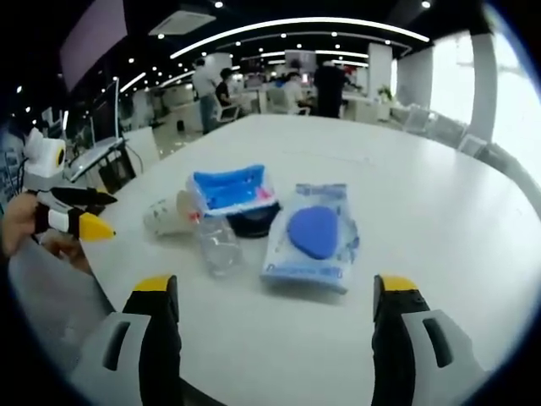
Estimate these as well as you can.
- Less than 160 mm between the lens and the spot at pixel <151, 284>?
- yes
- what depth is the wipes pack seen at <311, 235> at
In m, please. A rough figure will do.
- about 0.25 m
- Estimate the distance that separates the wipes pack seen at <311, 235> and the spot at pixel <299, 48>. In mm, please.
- about 6105 mm
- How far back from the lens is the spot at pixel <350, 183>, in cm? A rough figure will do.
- about 38 cm
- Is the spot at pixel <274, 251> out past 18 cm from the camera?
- yes
